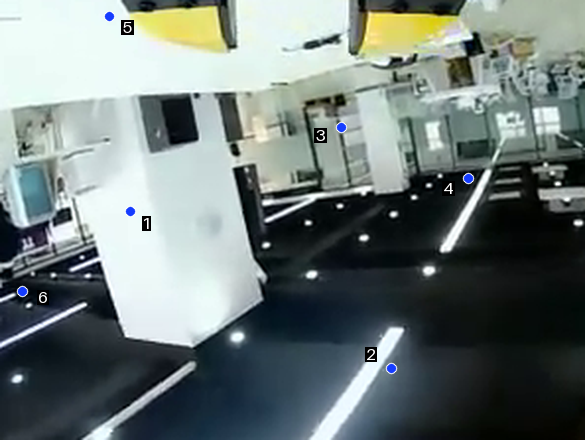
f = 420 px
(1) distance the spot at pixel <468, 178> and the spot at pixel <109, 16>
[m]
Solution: That's roughly 5.81 m.
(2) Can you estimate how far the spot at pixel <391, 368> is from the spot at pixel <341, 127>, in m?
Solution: Roughly 3.52 m in a straight line.
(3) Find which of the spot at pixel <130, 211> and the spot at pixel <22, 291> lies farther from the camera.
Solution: The spot at pixel <22, 291> is the farther one.
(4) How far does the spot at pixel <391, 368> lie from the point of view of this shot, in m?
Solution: It's 2.90 m away.
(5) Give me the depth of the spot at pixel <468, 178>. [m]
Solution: I'd say 5.74 m.
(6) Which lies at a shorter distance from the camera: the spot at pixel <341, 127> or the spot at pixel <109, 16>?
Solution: The spot at pixel <109, 16>.
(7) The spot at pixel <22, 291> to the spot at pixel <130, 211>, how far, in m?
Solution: It's about 3.71 m.
